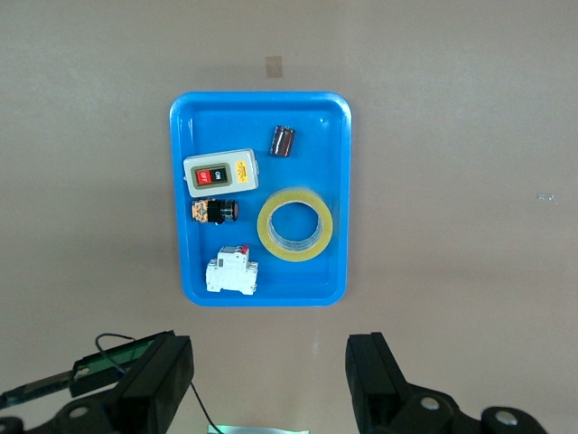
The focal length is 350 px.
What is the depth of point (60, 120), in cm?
52.9
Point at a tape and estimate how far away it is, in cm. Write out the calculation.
Location: (305, 249)
Edges: (257, 225), (332, 225)
Apparent span = 332 − 257 = 75 px
Physical span ≈ 11.1 cm
Distance from the camera = focal length × physical span ÷ apparent span = 350 × 11.1 ÷ 75 = 51.8 cm
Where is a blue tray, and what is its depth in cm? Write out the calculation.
Location: (211, 122)
Edges: (260, 92), (260, 306)
Apparent span = 306 − 92 = 214 px
Physical span ≈ 33.1 cm
Distance from the camera = focal length × physical span ÷ apparent span = 350 × 33.1 ÷ 214 = 54.1 cm
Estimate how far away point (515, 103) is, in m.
0.525
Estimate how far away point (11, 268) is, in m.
0.585
